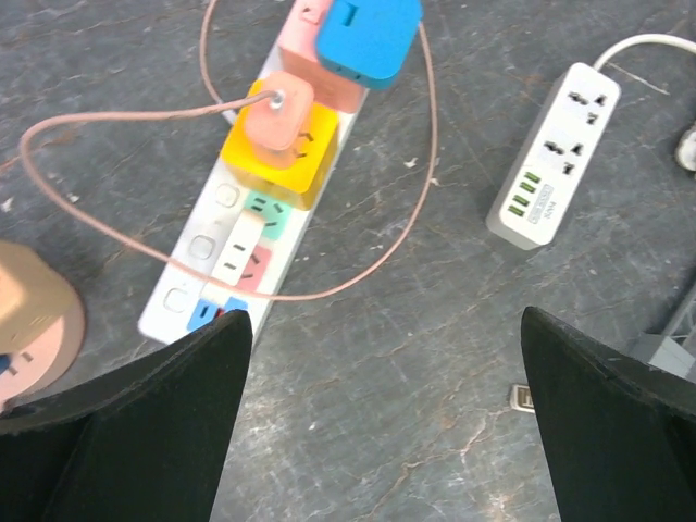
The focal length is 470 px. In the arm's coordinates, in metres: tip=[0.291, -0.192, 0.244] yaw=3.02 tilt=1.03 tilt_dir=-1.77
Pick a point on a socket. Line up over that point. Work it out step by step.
Socket: pixel (552, 163)
Spot straight below the gripper: (352, 327)
Offset right in the image ≈ 0.160 m
Offset up in the image ≈ 0.129 m
Image right, in the arm's axes = (cos(yaw), sin(yaw)) = (cos(3.02), sin(3.02)) = (-0.993, 0.121)
Image up, in the arm's axes = (-sin(yaw), cos(yaw)) = (-0.121, -0.993)
Move = offset right × image right + offset up × image up = 0.160 × (-0.993, 0.121) + 0.129 × (-0.121, -0.993) = (-0.174, -0.109) m
Target = tip + move = (0.291, -0.192) + (-0.174, -0.109) = (0.117, -0.301) m
Length of the move = √((-0.174)² + (-0.109)²) = 0.205 m
Already lined up (within 0.02 m)? 0.205 ≥ 0.02, so no
